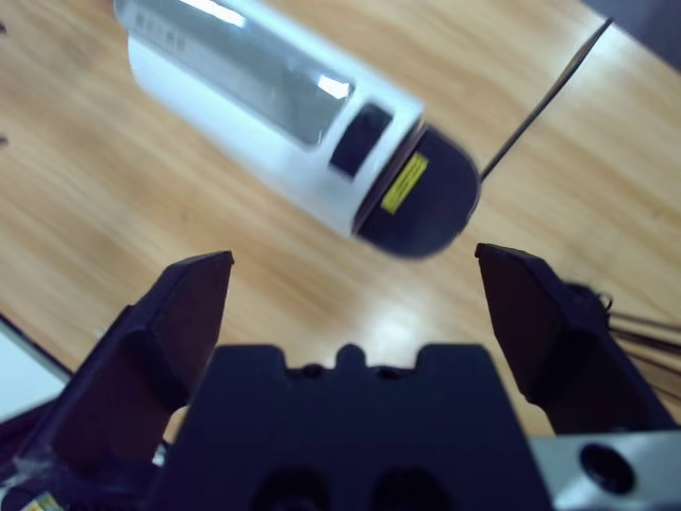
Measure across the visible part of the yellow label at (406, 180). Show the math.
True size ≈ 4.9 cm
Edges: (386, 209), (423, 156)
Apparent size = √((423 - 386)² + (209 - 156)²) = 65 px
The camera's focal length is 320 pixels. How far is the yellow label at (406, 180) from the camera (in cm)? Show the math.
Distance = focal length × true size / apparent size = 320 × 4.9 / 65 = 24.1 cm
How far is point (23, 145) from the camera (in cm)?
43.0
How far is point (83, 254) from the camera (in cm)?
43.2
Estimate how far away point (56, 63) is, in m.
0.42
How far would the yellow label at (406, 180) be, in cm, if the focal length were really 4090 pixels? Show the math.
Distance = focal length × true size / apparent size = 4090 × 4.9 / 65 = 308.3 cm
